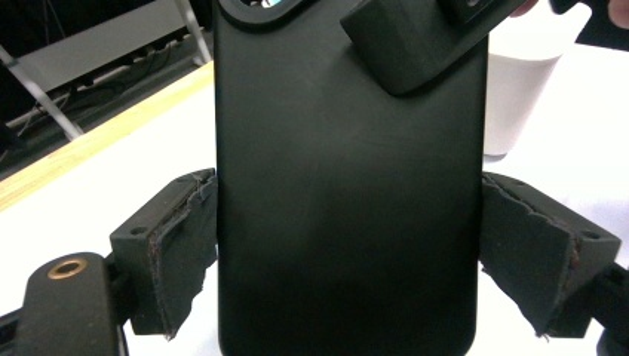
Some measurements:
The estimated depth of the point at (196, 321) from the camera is 0.213 metres.
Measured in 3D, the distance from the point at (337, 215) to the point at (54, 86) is 1.728 metres.
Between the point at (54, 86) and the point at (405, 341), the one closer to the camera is the point at (405, 341).
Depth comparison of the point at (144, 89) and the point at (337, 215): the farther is the point at (144, 89).
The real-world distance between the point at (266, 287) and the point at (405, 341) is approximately 0.041 metres.
